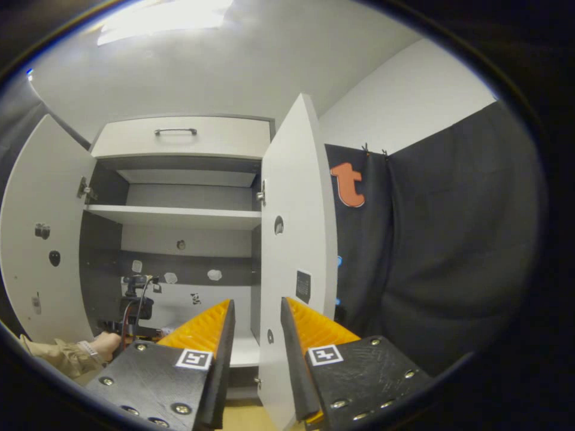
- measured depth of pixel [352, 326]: 76 centimeters
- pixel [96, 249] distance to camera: 35 centimeters
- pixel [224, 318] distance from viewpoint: 10 centimeters
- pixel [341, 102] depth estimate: 189 centimeters
